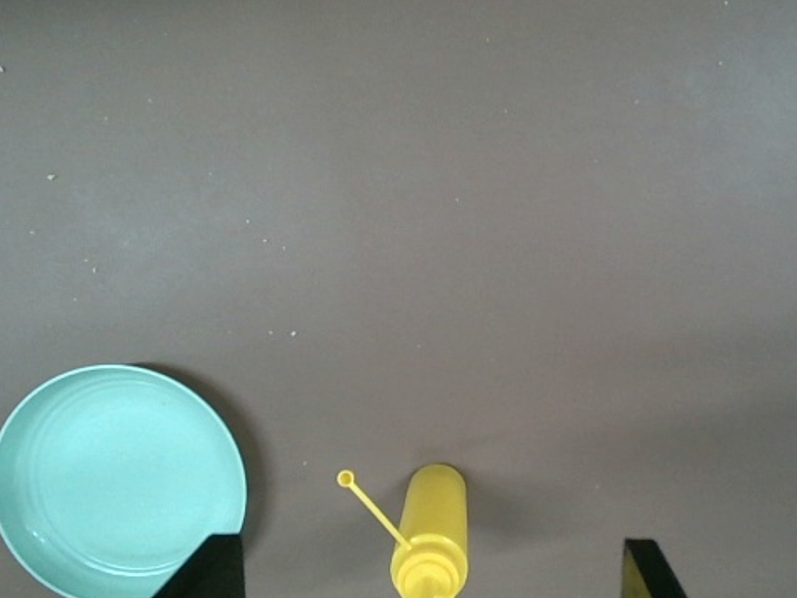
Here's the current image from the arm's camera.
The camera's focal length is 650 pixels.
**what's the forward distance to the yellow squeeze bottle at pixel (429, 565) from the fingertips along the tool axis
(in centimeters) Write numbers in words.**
twenty-one centimetres

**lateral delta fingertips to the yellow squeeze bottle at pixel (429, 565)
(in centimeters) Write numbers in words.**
two centimetres left

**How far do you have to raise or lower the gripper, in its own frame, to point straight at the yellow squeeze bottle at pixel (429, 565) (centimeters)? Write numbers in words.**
eleven centimetres down

